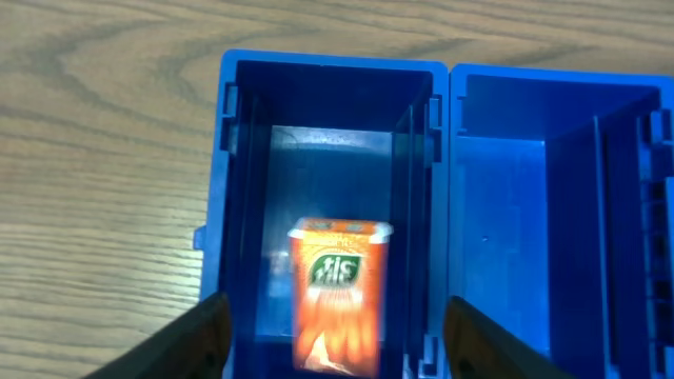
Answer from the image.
[request] Would a 3.2 in advance of the TCP along its approach vector fall short of the orange box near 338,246?
[reply] No
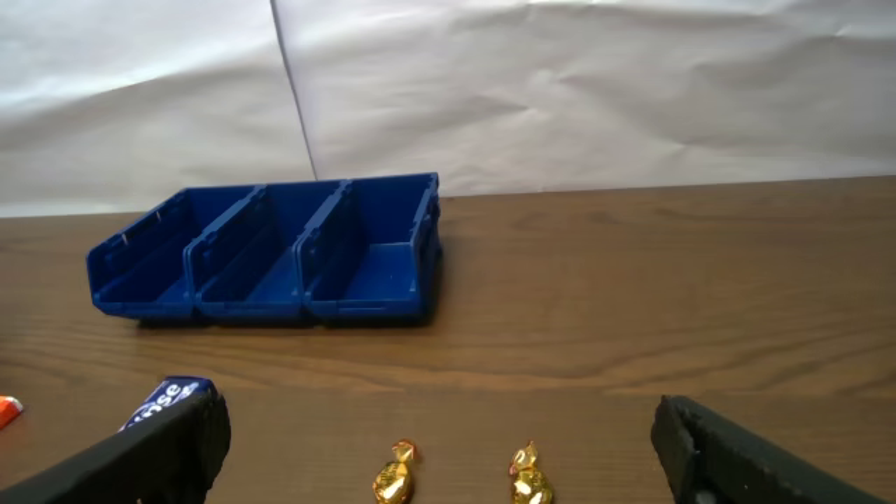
[request] Would a 3 in advance of the TCP along its approach vector fall short of the gold-wrapped candy near 524,468?
[reply] Yes
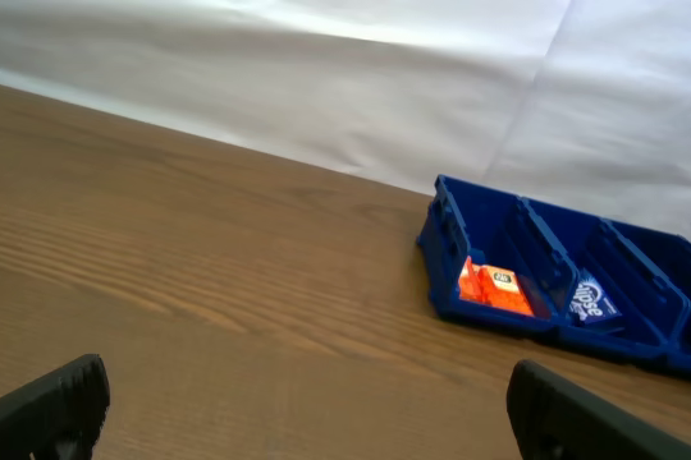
[request] Would a 24 in advance of the TCP along its approach vector fall short of the blue mint pack?
[reply] No
